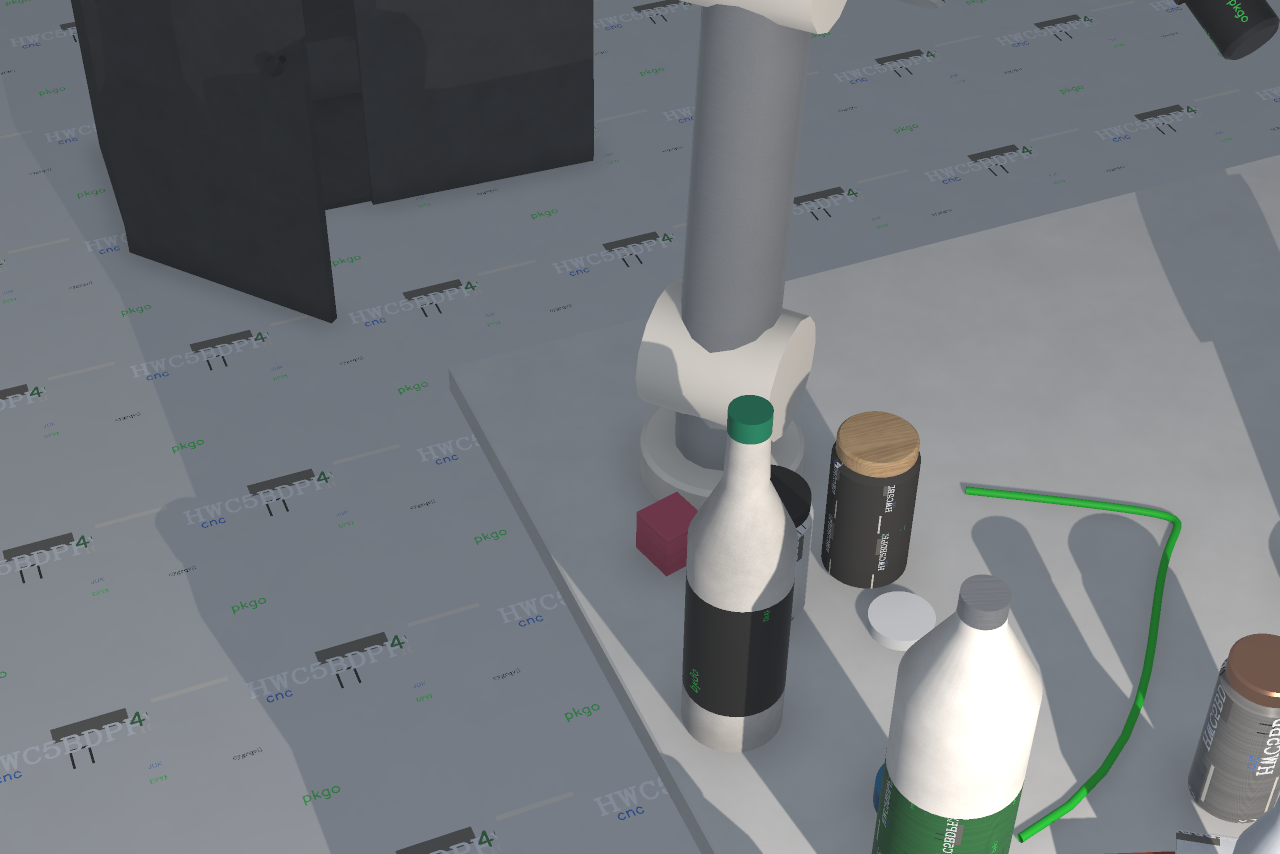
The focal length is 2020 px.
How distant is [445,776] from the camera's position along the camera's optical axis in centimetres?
229.0

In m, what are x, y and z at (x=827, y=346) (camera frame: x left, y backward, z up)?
(-0.170, -1.840, 0.073)

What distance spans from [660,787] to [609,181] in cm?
119.2

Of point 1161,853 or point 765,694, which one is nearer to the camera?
point 1161,853

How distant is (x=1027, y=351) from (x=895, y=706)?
2.202 feet

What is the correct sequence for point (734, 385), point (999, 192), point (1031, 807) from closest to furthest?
point (1031, 807) → point (734, 385) → point (999, 192)

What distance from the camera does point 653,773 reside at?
229.6cm

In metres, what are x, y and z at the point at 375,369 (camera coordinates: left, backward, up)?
(0.369, -2.823, 0.080)

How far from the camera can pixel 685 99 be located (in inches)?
131.89

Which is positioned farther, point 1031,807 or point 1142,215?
point 1142,215

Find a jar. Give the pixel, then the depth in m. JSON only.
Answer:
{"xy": [871, 499], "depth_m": 1.541}

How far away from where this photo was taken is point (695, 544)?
137.8cm

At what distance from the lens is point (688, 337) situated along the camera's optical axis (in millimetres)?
1593

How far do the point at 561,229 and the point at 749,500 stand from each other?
1773mm

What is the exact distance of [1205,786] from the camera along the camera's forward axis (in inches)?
56.41

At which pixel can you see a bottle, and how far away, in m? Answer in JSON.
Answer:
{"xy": [960, 732], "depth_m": 1.201}

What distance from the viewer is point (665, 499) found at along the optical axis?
162.8cm

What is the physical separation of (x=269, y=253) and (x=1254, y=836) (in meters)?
1.923

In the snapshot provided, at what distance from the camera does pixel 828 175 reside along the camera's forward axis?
3190mm
